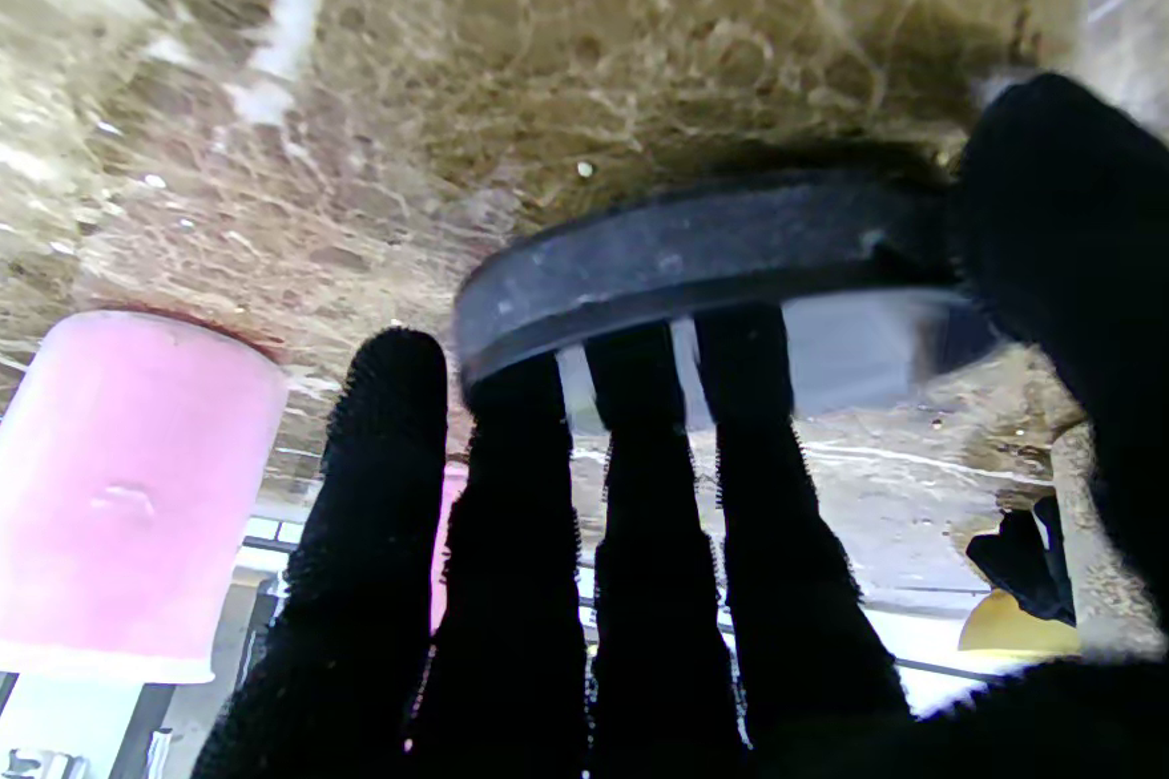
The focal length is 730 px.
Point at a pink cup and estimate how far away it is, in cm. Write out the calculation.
Position in the image: (81, 489)
Endpoints: (38, 674), (135, 311)
Span in the image = sqrt((135 - 38)^2 + (674 - 311)^2) = 376 px
Actual span: about 8.0 cm
Depth = focal length * actual span / span in the image = 730 * 8.0 / 376 = 15.5 cm
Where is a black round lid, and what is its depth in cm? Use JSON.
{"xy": [696, 249], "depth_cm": 8.3}
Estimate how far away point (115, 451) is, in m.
0.16
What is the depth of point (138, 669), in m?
0.16
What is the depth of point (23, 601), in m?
0.14
